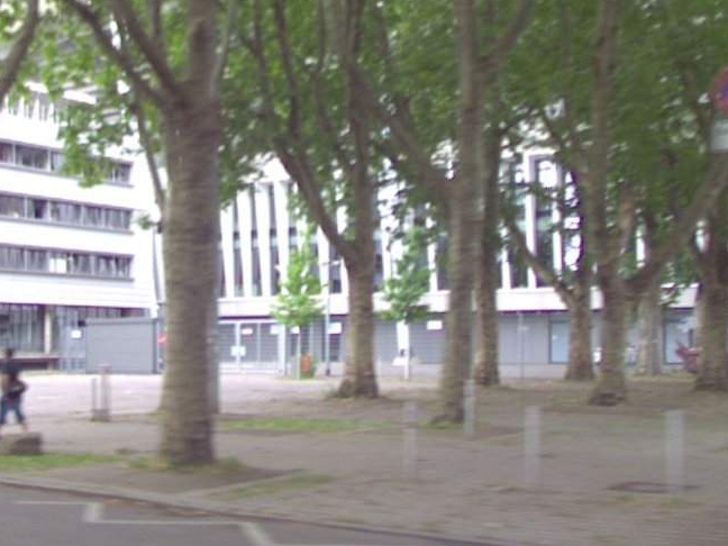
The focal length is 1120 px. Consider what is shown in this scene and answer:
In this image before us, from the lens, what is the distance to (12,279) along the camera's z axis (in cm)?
6170

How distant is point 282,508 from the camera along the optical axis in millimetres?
11176

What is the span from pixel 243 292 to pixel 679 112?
161ft

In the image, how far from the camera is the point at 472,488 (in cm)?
1281

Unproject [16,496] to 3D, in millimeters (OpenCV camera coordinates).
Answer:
(-3924, 2458, 12168)

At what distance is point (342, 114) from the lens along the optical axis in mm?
31071

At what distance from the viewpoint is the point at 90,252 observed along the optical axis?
220 feet

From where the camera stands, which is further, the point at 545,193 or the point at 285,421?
the point at 545,193

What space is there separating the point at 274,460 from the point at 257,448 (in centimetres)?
163

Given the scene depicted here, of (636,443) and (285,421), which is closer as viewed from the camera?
(636,443)

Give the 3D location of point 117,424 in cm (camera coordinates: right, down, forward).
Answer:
(-518, 309, 2305)

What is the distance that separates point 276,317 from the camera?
76109 millimetres

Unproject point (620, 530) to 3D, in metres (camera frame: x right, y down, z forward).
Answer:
(2.18, 2.19, 10.12)

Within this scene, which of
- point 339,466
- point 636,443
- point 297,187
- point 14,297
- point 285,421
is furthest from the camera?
point 14,297

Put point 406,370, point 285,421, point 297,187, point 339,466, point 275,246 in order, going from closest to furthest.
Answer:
point 339,466 < point 285,421 < point 297,187 < point 406,370 < point 275,246

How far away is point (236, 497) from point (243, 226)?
65.4 meters

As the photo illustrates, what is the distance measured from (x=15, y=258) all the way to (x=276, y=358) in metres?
20.6

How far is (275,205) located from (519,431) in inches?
2246

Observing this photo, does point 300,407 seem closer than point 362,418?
No

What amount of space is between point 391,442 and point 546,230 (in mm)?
22636

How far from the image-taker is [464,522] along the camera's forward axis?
34.3 ft

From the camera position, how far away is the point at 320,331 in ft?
169

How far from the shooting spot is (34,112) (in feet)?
221
